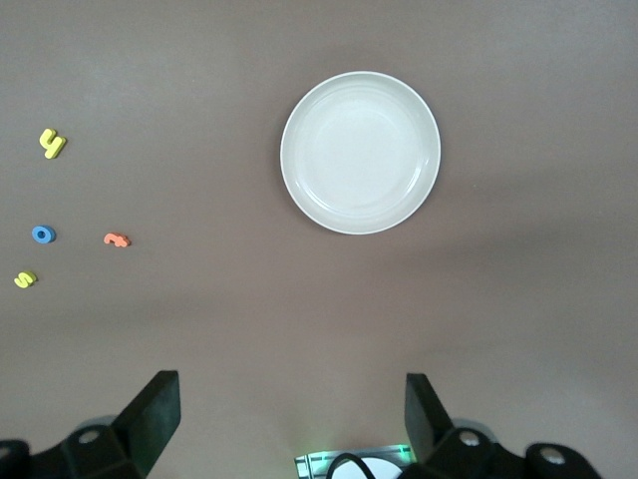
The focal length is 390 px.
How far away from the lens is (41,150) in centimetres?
49.9

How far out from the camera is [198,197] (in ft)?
1.698

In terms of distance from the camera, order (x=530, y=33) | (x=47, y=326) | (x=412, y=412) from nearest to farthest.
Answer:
1. (x=412, y=412)
2. (x=530, y=33)
3. (x=47, y=326)

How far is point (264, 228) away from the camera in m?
0.530

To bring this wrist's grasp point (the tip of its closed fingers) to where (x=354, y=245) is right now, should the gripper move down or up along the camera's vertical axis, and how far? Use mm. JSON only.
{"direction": "up", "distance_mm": 53}

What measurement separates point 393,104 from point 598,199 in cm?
30.9

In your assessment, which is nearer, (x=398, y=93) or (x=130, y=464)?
(x=130, y=464)

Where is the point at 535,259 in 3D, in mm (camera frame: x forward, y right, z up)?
(541, 302, -27)

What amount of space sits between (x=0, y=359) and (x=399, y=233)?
0.640m

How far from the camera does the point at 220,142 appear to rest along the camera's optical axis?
1.625 ft

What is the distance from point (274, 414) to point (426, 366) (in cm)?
25.5

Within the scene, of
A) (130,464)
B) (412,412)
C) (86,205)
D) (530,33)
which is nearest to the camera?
(130,464)

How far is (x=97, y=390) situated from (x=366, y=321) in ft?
1.461

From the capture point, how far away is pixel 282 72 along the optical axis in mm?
470

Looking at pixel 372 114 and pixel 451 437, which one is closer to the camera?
pixel 451 437

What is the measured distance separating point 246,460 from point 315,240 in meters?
0.411

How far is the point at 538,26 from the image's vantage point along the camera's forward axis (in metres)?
0.452

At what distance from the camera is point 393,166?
50.0 centimetres

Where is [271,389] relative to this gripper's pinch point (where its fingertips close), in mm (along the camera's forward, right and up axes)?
(446, -68, -176)

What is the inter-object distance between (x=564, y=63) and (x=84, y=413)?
86.3cm

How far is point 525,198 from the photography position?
1.687ft

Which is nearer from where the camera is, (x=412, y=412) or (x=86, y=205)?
(x=412, y=412)

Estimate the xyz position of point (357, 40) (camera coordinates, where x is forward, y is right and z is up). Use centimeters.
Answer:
(45.8, 4.3, 24.0)

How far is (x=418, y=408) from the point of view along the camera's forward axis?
0.128 meters

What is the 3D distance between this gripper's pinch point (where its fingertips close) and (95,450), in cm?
8.0

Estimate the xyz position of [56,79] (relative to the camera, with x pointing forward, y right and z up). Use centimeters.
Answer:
(47.3, -32.8, 20.0)

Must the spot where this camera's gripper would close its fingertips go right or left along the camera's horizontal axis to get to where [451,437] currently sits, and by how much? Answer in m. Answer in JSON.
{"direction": "right", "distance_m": 0.047}
